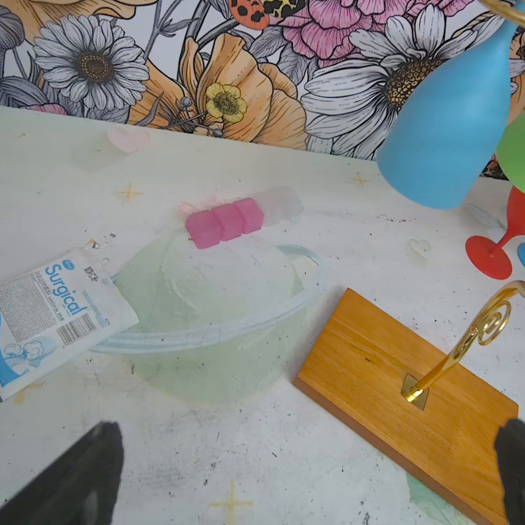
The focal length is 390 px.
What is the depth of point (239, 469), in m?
0.32
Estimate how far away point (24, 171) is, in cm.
43.4
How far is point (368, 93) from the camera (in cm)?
58.1
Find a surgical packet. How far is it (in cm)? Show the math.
Location: (29, 322)
Edge pixels: (20, 274), (69, 360)
Span in the image = √((69 − 20)² + (360 − 274)²) = 99 px
Physical span ≈ 9.2 cm
Distance from the camera = focal length × physical span / span in the image = 390 × 9.2 / 99 = 36.2 cm
